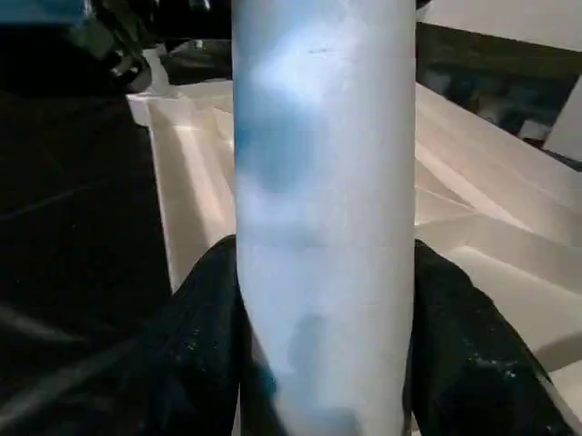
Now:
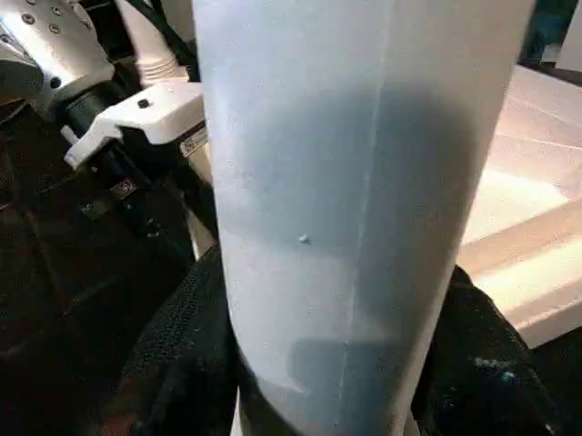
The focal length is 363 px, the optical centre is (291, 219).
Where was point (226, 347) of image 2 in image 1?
on the gripper
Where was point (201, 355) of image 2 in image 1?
on the gripper
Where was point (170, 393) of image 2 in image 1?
on the gripper
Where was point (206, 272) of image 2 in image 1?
on the gripper
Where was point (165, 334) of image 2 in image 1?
on the gripper
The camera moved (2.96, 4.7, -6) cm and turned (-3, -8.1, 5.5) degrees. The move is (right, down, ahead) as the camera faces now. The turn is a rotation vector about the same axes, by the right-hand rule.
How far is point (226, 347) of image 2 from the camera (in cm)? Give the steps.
Match in image 1: it moves with the camera, so can't triangulate
Depth ≈ 7.0 cm
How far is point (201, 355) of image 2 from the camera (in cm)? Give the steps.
Match in image 1: it moves with the camera, so can't triangulate
Depth ≈ 6.4 cm
